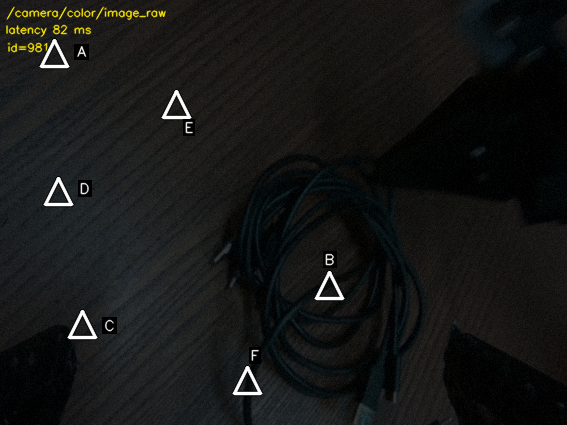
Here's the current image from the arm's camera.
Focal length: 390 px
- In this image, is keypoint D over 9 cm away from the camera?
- Yes.
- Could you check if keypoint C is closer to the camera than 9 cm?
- No.
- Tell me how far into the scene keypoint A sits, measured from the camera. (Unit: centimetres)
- Roughly 20.8 cm.
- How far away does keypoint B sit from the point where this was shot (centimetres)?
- Roughly 26.1 cm.
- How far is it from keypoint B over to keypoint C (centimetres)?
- Roughly 15.1 cm.
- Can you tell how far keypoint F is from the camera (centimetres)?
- Roughly 21.7 cm.
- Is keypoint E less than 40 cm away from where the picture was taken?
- Yes.
